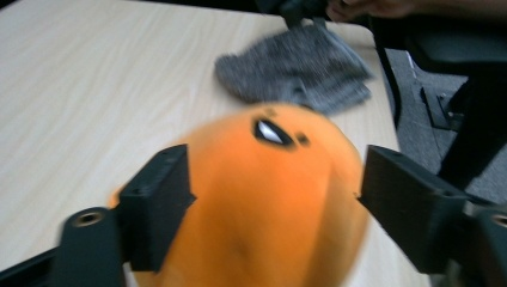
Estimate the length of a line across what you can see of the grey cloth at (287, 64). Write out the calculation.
True size ≈ 17.6 cm
Edge pixels: (225, 55), (370, 77)
Size in the image = √((370 − 225)² + (77 − 55)²) = 147 px
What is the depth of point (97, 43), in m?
0.367
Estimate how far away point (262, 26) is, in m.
0.409
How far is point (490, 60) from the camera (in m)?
0.283
